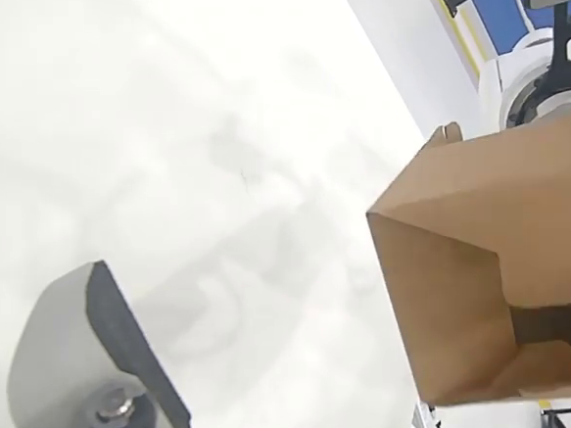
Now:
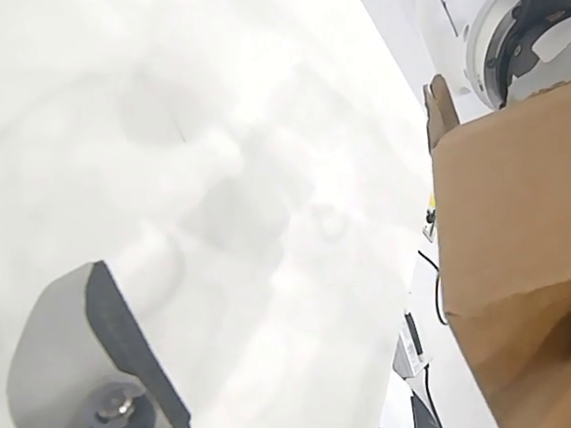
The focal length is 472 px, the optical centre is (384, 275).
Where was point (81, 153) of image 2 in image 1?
[169, 192]
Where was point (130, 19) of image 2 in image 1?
[210, 87]
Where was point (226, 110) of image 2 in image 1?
[280, 163]
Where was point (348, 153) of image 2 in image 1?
hidden
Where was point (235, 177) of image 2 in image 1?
[285, 220]
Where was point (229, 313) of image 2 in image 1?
[277, 337]
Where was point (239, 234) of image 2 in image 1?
[287, 269]
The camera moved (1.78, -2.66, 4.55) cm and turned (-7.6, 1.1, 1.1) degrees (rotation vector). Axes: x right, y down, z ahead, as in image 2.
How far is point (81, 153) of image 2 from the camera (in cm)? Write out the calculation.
Match in image 1: (169, 192)
Lens distortion: too large to triangulate
Depth ~ 26.7 cm
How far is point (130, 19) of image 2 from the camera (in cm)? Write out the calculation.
Match in image 1: (210, 87)
Lens distortion: too large to triangulate
Depth ~ 30.5 cm
